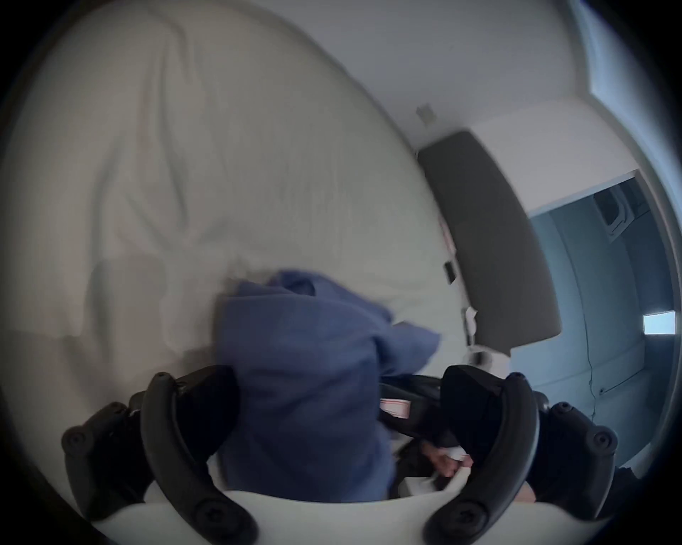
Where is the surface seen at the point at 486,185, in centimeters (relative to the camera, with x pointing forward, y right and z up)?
(90.1, 83.8, 51.1)

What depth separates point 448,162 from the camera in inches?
42.26

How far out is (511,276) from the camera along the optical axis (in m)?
0.778

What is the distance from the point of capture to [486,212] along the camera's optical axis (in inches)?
35.20

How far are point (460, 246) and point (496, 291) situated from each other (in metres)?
0.320

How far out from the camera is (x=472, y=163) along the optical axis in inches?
37.88

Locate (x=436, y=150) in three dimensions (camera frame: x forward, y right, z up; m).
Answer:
(1.143, 0.662, 0.861)

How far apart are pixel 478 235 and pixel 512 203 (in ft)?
0.924

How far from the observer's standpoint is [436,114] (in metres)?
1.036

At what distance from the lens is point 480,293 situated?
87.8cm

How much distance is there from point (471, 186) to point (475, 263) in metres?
0.467

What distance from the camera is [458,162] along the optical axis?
1029mm

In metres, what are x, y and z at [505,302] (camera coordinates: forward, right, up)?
(0.783, 0.819, -0.143)

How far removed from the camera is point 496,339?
0.780m

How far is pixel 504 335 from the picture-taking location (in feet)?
2.483
